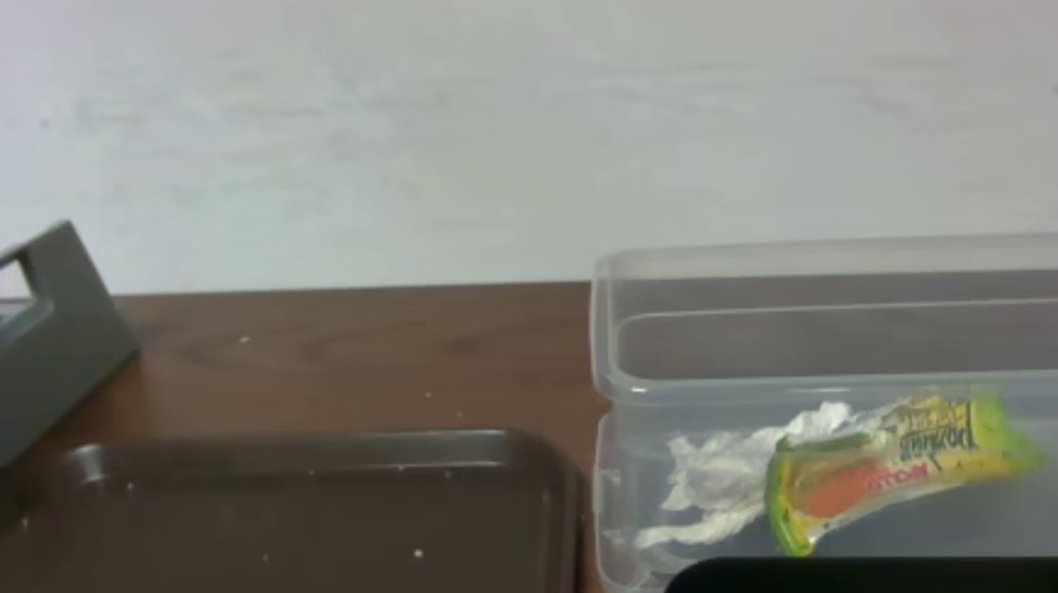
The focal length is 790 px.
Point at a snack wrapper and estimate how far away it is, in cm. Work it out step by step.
Location: (935, 443)
Opposite edges: (766, 507), (1005, 417)
Apparent span = √((1005 − 766)² + (507 − 417)²) = 255 px
Physical span ≈ 9.7 cm
Distance from the camera = focal length × physical span / apparent span = 790 × 9.7 / 255 = 30.1 cm
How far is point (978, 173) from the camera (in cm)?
55.9
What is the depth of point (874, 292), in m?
0.38
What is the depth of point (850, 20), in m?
0.51
